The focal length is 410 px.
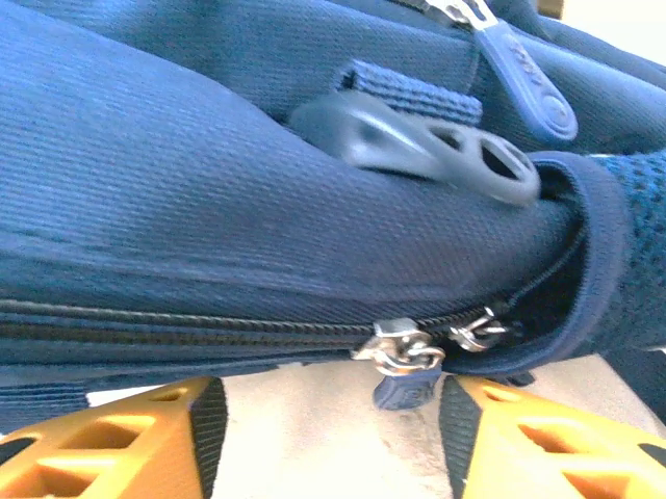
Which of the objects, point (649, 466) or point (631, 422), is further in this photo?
point (631, 422)

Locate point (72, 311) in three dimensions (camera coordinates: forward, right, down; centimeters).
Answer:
(6.2, -4.0, 1.0)

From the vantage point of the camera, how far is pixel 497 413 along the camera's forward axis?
0.072 m

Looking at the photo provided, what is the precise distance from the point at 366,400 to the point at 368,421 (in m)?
0.012

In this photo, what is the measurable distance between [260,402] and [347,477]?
70mm

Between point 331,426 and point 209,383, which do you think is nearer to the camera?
point 209,383

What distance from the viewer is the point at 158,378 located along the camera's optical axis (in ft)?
0.279

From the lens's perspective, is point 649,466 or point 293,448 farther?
point 293,448

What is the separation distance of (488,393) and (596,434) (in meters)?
0.020

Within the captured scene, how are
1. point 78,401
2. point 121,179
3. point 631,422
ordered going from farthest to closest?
point 631,422 > point 78,401 > point 121,179

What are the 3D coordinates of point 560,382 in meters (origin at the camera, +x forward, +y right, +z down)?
(0.225, 0.126, 0.075)

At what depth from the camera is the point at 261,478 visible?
223mm

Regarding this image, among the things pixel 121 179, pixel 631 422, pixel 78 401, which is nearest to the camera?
pixel 121 179

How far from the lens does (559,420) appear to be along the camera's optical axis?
0.233 ft

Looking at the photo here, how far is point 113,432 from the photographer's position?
73mm

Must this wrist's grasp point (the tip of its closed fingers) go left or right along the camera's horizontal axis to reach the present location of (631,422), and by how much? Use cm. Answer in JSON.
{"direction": "right", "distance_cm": 15.0}

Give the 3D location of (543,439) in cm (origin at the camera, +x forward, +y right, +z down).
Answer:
(7.3, 3.8, 3.4)

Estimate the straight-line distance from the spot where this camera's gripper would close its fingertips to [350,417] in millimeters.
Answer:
156

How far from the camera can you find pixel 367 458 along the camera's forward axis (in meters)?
0.218

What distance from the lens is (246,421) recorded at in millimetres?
247

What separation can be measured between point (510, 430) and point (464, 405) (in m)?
0.019

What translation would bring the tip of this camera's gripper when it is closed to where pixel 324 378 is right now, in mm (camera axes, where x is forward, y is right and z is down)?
(161, -8, 46)

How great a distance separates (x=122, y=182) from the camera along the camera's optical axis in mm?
57

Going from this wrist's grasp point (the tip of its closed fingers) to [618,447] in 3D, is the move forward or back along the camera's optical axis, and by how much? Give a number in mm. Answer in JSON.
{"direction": "back", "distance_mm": 32}

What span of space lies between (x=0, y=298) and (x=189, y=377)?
40 mm

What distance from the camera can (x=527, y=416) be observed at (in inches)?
2.81
